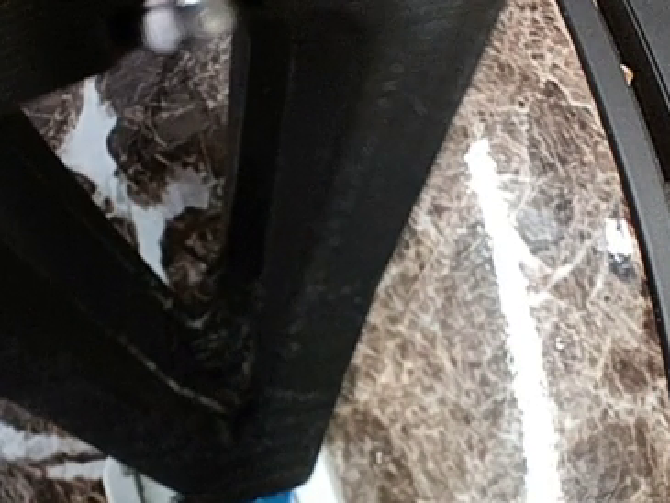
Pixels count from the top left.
What's the range from the camera to the spot at pixel (103, 267), in inches? A rough figure will do. Just the number.
Answer: 3
What's the range from the camera to the spot at pixel (140, 279), in inches? A rough figure will do. Just the number.
Answer: 3
What's the range from the camera to the spot at pixel (379, 335), in inches? A rough figure will do. Just the number.
Answer: 5
